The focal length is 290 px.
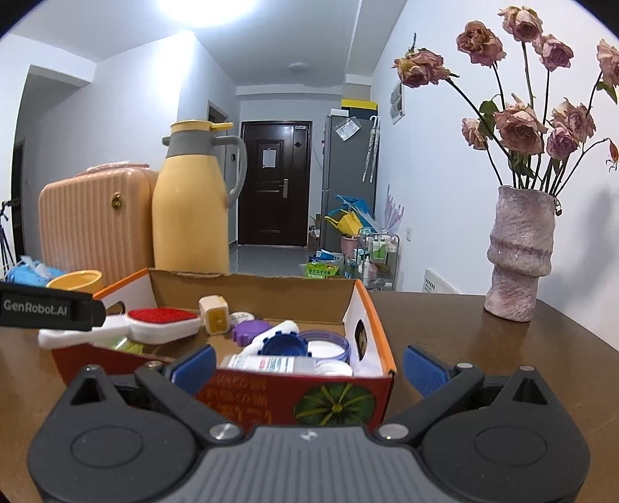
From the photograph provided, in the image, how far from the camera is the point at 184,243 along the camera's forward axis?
43.7cm

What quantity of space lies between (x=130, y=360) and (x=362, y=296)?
259mm

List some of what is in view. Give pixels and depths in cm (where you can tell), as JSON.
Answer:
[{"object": "rough pink vase", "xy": [518, 252], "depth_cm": 40.1}, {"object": "brown wooden bench", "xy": [483, 348], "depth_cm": 35.0}, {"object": "labelled bottle", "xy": [270, 364]}]

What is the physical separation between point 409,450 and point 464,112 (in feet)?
4.401

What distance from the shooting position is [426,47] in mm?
1194

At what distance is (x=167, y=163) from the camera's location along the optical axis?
16.41 inches

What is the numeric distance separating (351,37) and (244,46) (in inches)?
48.54

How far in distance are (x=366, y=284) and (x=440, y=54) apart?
1.606 meters

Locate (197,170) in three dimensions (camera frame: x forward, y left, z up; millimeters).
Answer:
(421, 184, 178)

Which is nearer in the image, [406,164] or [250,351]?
[250,351]

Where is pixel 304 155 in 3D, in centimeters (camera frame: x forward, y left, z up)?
(434.7, 9.5, 199.2)

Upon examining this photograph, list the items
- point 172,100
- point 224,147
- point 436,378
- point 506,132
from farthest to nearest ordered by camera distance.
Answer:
point 224,147
point 172,100
point 506,132
point 436,378

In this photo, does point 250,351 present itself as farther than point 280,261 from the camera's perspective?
No

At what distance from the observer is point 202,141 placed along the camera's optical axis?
0.419 m

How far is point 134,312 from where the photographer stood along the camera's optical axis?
0.267m

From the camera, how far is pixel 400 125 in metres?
1.897

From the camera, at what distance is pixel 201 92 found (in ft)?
8.657

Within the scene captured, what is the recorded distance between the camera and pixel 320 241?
318.7 cm
